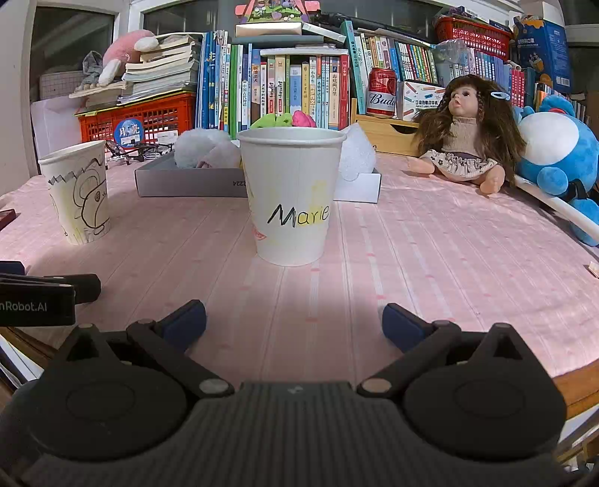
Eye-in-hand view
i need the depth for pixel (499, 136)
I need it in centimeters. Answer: 36 cm.
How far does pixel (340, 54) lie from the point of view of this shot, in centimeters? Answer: 53 cm.
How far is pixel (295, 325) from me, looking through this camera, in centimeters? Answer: 15 cm.
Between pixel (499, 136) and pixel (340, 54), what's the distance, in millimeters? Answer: 385 mm.
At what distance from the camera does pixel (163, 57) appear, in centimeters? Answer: 51 cm.
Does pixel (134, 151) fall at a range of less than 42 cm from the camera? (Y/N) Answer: N.
